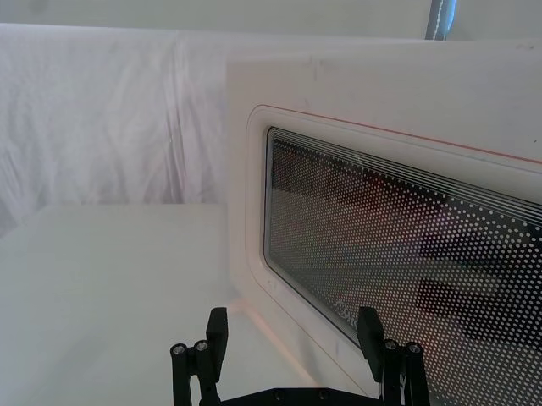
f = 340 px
what depth is the surface at (350, 96) at
No need to be exact. Answer: 178 mm
How far from the camera would you say the surface at (35, 238) is? No need to be exact. Answer: 485 mm
So how far away from us is the surface at (260, 105) in this picture? No need to be exact. Answer: 254 mm
Is the surface at (105, 203) in front of the surface at (354, 52), as seen from the camera? (yes/no) Answer: no
depth from camera for the surface at (122, 370)
No need to be exact. Answer: 285 mm
